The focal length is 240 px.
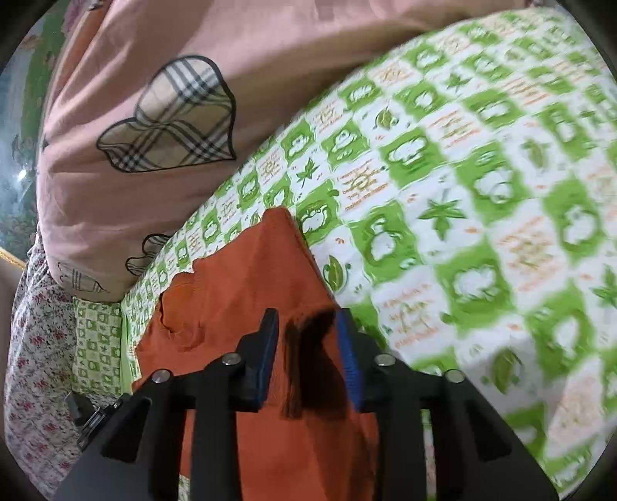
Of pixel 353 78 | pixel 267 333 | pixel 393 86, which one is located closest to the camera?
pixel 267 333

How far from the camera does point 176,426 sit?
0.054 meters

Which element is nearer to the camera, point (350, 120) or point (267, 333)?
point (267, 333)

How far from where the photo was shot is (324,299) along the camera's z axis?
149mm

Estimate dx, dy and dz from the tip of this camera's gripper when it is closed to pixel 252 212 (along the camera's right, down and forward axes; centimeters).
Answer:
(-5.7, -8.1, 10.8)

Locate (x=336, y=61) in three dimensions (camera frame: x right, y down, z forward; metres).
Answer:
(0.032, -0.206, 0.189)

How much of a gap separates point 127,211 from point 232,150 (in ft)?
0.724

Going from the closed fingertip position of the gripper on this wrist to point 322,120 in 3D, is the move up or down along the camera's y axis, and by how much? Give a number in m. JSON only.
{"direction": "up", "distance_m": 0.163}

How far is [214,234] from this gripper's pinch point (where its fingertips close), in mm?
205

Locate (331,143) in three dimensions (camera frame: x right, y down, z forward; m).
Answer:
(0.020, -0.094, 0.183)

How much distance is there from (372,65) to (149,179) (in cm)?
33.0

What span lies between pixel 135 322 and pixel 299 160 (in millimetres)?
553

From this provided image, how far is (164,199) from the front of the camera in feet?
1.055

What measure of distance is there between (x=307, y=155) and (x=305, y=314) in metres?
0.137

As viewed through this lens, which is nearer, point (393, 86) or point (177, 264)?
point (393, 86)

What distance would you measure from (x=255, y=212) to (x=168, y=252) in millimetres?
238

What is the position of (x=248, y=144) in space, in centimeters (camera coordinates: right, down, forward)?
(-7.5, -14.1, 27.4)

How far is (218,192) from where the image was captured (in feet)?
0.988

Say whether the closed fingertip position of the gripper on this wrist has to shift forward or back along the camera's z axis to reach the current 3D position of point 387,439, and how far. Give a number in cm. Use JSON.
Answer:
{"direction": "back", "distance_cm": 8.5}

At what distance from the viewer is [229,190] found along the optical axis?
0.930ft

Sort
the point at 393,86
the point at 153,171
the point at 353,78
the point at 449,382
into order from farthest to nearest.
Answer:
the point at 153,171
the point at 353,78
the point at 393,86
the point at 449,382

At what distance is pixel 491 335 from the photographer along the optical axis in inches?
3.34

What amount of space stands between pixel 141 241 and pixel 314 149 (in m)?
0.377

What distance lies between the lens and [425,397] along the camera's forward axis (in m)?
0.062

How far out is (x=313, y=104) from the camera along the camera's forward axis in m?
0.220

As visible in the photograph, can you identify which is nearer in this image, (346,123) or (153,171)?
(346,123)

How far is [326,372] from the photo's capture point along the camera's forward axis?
5.21 inches
